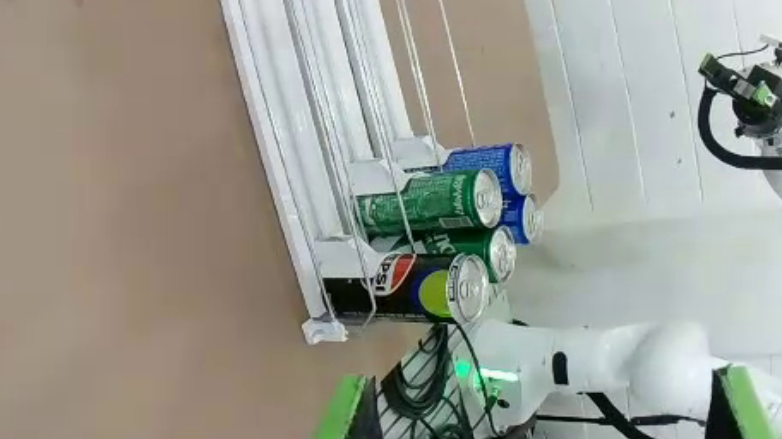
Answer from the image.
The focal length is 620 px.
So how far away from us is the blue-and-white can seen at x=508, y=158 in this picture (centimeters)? Approx. 57.5 cm.
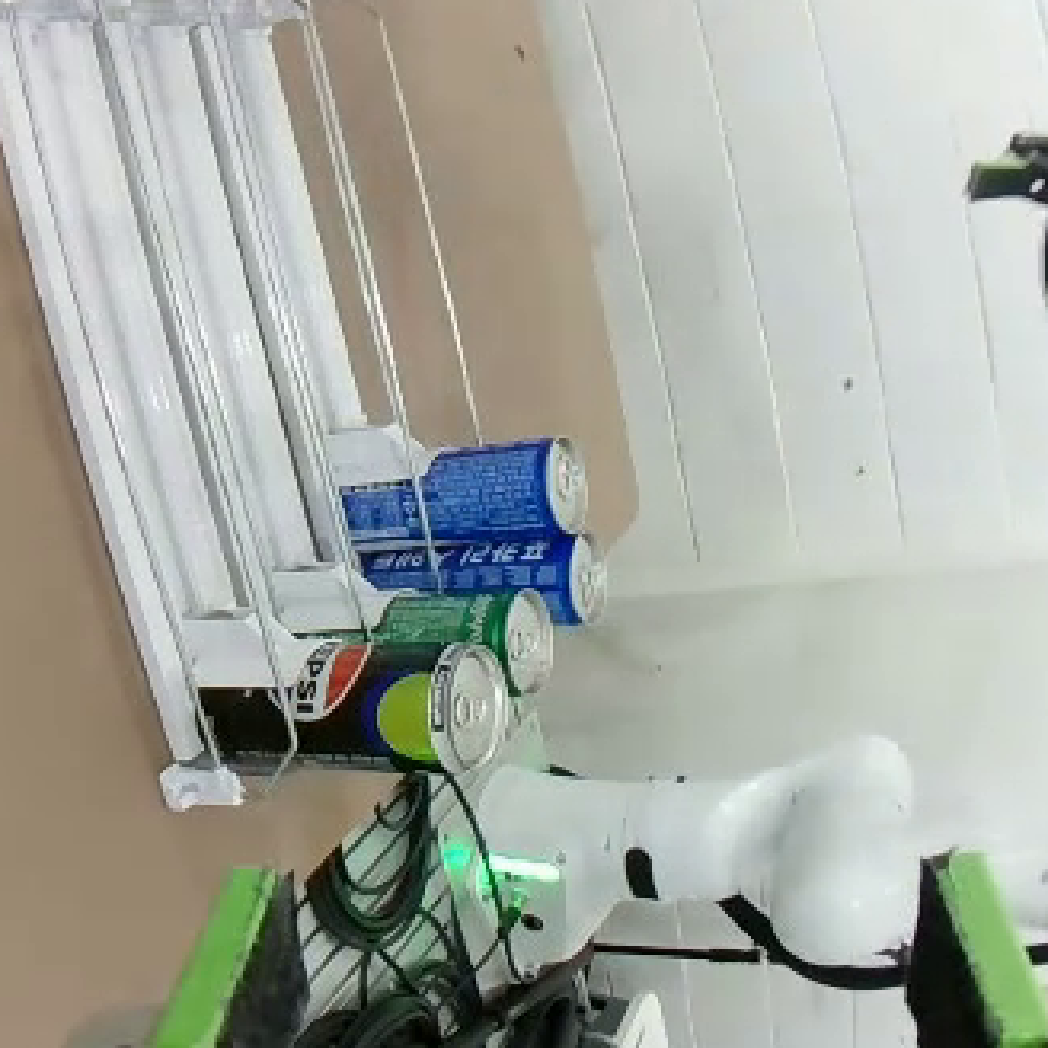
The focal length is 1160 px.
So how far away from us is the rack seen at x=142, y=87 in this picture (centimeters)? Approx. 52.1 cm.
